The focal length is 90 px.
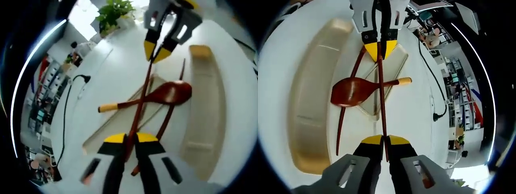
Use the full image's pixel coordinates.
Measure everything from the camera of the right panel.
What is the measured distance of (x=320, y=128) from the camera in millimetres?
76

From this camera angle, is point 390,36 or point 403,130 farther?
point 403,130

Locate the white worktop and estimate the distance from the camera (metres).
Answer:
(415, 117), 0.215 metres

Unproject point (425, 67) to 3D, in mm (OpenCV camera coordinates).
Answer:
(197, -144, 375)

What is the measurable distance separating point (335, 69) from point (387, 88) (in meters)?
0.101

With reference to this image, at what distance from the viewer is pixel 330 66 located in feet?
0.329

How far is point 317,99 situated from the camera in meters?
0.082

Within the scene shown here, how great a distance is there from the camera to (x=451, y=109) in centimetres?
280.1

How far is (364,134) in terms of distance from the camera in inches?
4.56

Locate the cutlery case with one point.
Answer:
(308, 105)

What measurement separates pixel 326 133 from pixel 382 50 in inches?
6.52

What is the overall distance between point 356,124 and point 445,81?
4086 millimetres

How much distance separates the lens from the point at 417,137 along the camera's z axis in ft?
0.683

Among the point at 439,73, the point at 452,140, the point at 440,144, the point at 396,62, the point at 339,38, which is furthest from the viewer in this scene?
the point at 452,140

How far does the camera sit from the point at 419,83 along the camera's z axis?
0.273m

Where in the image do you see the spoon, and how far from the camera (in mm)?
[354, 90], 110 mm

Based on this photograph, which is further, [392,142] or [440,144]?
[440,144]

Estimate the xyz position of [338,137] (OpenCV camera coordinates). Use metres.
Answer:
(-0.063, 0.053, 0.089)

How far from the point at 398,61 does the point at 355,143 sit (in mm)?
211

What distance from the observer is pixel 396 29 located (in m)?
0.108
